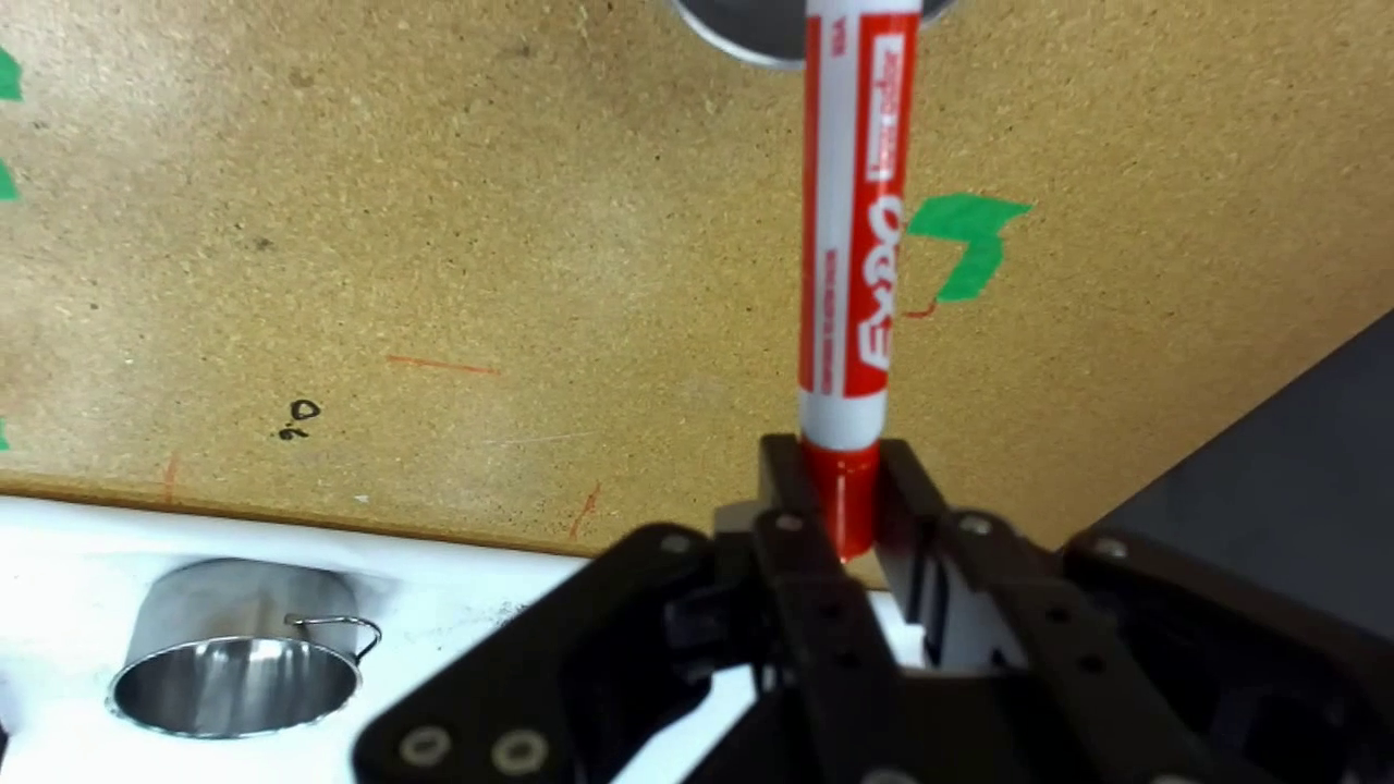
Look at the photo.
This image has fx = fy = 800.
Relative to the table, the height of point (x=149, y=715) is 5.5 centimetres.
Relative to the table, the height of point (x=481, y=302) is 0.0 centimetres.
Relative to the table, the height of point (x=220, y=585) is 2.4 centimetres.
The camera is 28.7 centimetres above the table.
